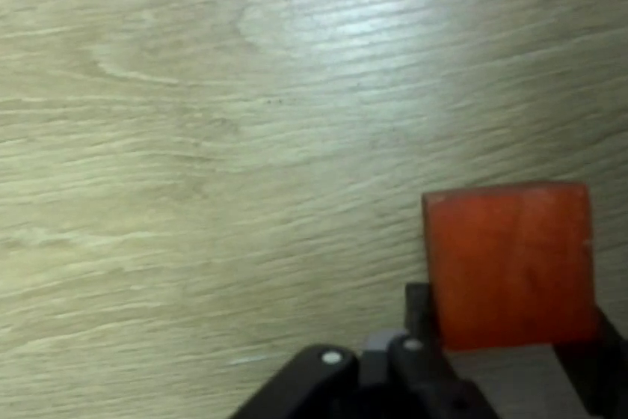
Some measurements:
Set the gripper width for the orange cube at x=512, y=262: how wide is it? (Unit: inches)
1.6 inches

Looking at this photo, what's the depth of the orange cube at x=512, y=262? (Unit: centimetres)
13.9 centimetres

